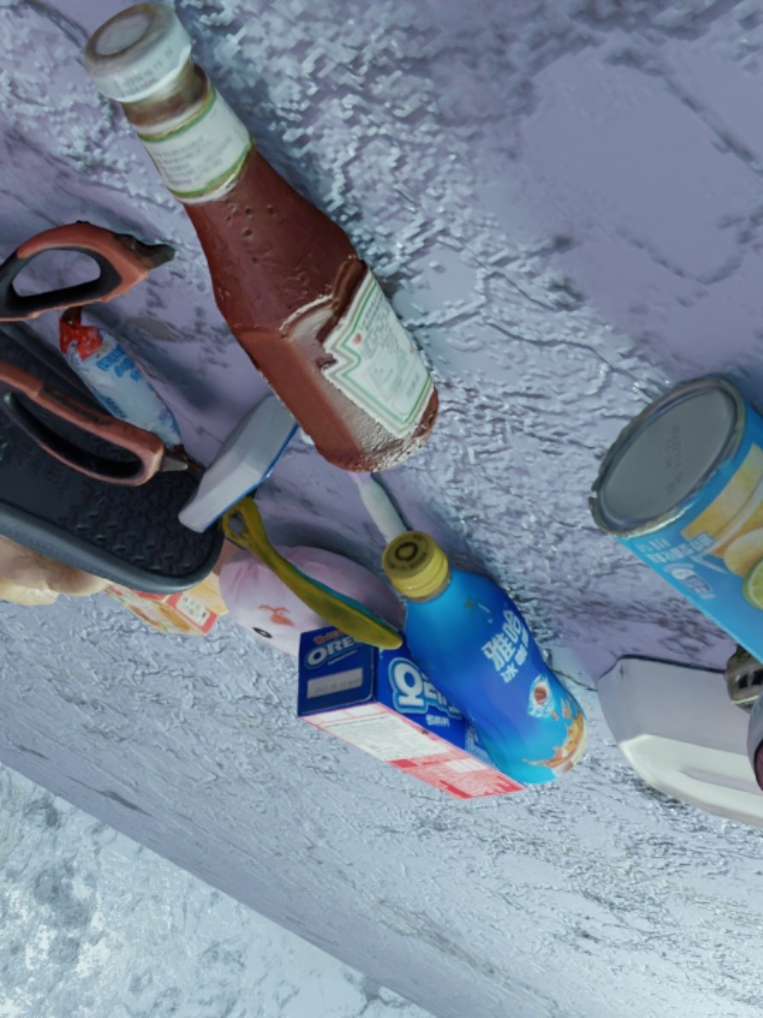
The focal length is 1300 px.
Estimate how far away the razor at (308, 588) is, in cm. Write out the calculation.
Opposite edges: (232, 506), (388, 649)
Real span across the line of sight ≈ 11.9 cm
Span in pixels = √((388 − 232)² + (649 − 506)²) = 212 px
Distance from the camera = focal length × real span / span in pixels = 1300 × 11.9 / 212 = 73.0 cm
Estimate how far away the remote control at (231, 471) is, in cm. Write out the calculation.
Opposite edges: (281, 400), (190, 529)
Real span across the line of sight ≈ 8.2 cm
Span in pixels = √((281 − 190)² + (529 − 400)²) = 158 px
Distance from the camera = focal length × real span / span in pixels = 1300 × 8.2 / 158 = 67.5 cm
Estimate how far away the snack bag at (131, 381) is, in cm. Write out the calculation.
Opposite edges: (63, 312), (193, 468)
Real span across the line of sight ≈ 10.3 cm
Span in pixels = √((193 − 63)² + (468 − 312)²) = 203 px
Distance from the camera = focal length × real span / span in pixels = 1300 × 10.3 / 203 = 66.0 cm
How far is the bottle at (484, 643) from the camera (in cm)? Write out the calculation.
Opposite edges: (392, 539), (570, 768)
Real span across the line of sight ≈ 16.4 cm
Span in pixels = √((570 − 392)² + (768 − 539)²) = 290 px
Distance from the camera = focal length × real span / span in pixels = 1300 × 16.4 / 290 = 73.5 cm
